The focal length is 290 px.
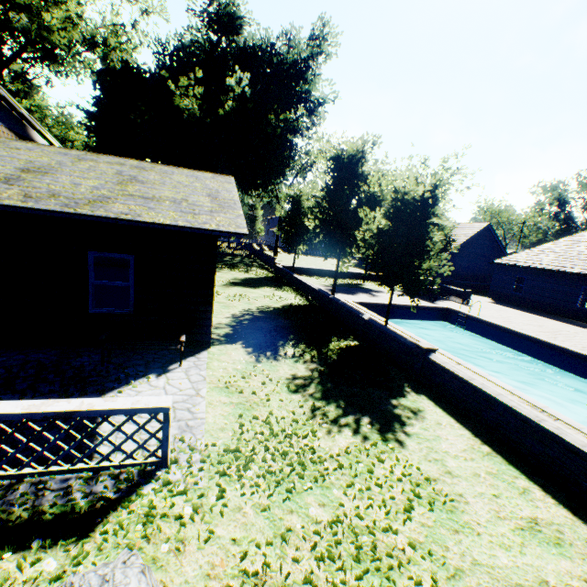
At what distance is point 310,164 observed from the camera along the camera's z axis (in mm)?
40969

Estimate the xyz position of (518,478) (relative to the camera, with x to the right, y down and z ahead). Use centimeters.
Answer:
(384, 315, 501)

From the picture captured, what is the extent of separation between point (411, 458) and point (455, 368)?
310 centimetres

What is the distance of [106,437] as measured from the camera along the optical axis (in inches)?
160

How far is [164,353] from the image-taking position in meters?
8.02

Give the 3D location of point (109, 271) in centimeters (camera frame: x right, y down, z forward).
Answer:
(-1139, -133, 1817)

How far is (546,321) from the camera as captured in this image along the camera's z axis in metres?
19.8

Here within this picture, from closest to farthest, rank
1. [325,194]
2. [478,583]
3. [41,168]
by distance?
[478,583] < [41,168] < [325,194]

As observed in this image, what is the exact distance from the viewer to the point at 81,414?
3.73m

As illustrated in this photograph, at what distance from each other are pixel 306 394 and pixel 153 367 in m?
3.80

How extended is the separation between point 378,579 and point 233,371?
5.05 meters

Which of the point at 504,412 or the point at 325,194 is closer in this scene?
the point at 504,412

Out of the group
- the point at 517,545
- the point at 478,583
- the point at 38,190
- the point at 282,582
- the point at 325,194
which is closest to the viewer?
the point at 282,582

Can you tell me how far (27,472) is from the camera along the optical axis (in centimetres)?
388

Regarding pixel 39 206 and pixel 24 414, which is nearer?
pixel 24 414

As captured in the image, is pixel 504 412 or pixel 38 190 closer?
pixel 504 412

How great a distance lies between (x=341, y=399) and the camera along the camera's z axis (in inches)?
268

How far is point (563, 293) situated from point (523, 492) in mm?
24652

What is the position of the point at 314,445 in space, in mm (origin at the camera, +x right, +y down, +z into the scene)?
(365, 2685, 5191)

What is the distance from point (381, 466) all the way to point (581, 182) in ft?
351

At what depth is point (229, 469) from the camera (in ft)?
14.6

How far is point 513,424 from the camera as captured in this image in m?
5.82

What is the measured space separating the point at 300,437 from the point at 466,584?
9.24 ft
